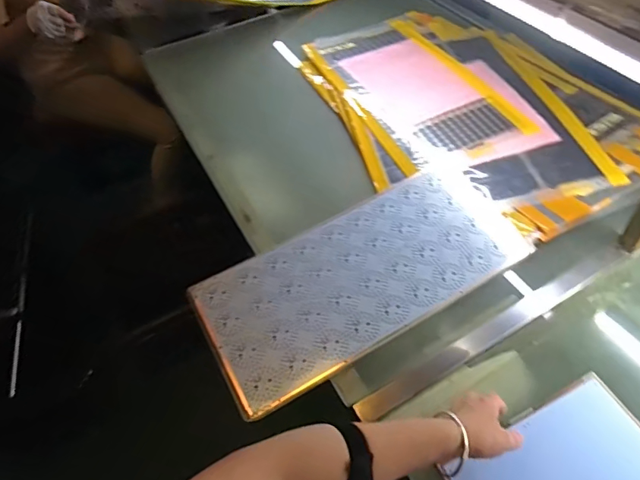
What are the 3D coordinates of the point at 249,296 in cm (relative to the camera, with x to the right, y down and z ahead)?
(-11.0, 8.9, 74.8)

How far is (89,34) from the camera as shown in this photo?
164.7 cm

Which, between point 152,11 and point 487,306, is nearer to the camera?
point 487,306

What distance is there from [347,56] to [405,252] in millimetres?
628

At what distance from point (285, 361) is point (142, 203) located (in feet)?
4.435

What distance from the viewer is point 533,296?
68.0cm

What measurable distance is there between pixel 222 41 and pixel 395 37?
1.770 ft

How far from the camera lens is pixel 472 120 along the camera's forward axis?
0.931 meters

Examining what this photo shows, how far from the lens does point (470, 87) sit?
0.988m

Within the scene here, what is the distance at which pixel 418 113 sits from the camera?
962 millimetres

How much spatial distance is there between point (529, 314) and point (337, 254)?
0.310m

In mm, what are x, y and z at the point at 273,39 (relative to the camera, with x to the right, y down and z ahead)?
(-143, -630, 1488)

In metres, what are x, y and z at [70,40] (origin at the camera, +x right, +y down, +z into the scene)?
(-0.810, -0.649, 1.595)

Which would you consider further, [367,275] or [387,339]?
[367,275]

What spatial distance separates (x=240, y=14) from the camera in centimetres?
141.4

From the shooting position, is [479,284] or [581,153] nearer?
[479,284]

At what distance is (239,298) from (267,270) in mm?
65

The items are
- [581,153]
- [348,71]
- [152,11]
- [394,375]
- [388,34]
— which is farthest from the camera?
[152,11]

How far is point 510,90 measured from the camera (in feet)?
3.204

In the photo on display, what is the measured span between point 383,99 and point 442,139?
0.169m

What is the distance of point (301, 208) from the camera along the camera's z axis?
3.356 ft

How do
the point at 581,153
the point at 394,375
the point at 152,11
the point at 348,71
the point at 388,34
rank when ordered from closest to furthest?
the point at 394,375, the point at 581,153, the point at 348,71, the point at 388,34, the point at 152,11

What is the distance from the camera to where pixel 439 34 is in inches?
47.28
